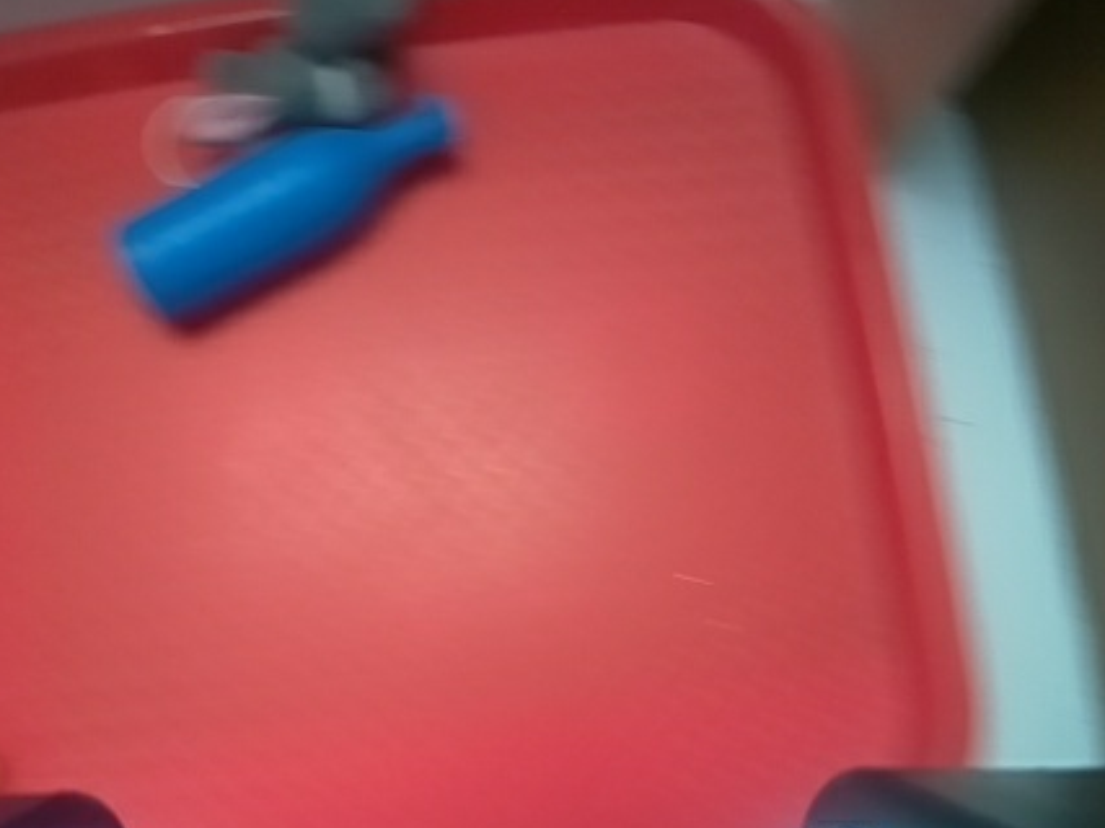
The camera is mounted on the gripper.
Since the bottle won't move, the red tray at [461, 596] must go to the left in the image to meet it.
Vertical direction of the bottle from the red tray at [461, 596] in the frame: up
